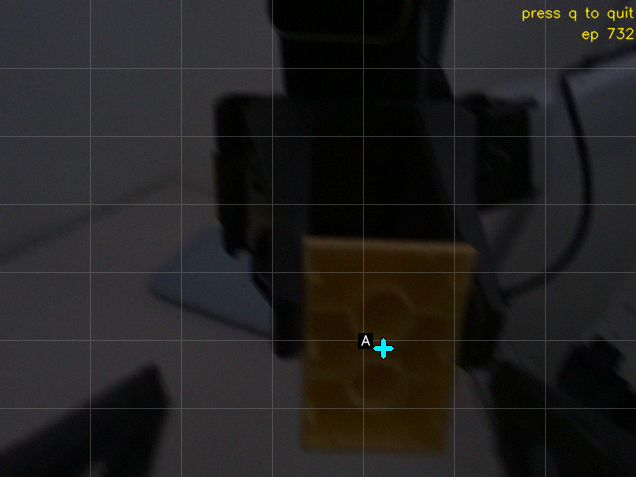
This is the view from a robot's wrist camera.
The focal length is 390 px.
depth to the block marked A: 6.9 cm
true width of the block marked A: 2.8 cm
